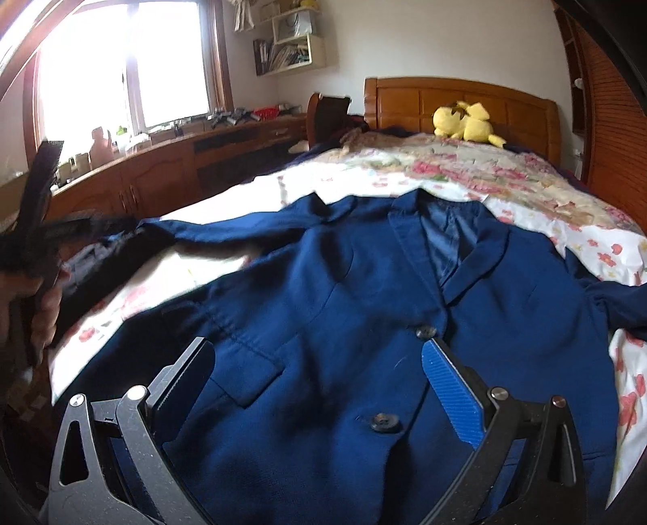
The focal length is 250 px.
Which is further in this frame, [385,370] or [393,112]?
[393,112]

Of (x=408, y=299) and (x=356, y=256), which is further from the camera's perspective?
(x=356, y=256)

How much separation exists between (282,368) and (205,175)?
1.174m

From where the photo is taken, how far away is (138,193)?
30.79 inches

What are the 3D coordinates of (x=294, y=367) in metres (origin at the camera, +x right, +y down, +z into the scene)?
(-0.018, 0.070, 0.172)

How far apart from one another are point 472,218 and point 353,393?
0.356m

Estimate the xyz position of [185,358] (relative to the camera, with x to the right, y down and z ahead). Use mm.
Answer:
(-53, 35, 84)

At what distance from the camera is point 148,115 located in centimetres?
99.1

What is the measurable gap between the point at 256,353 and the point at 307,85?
6.756ft

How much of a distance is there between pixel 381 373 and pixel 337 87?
77.57 inches

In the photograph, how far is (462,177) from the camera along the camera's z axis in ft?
2.212

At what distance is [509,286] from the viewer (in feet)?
0.767

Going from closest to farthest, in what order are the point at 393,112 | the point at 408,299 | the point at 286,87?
the point at 408,299
the point at 393,112
the point at 286,87

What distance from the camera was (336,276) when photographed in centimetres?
27.9

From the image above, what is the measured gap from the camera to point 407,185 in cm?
60.1

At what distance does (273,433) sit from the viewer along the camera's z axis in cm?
12.2

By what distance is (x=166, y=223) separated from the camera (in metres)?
0.382

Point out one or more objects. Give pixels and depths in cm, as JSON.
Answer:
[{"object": "navy blazer", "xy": [344, 291], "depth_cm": 25.6}]
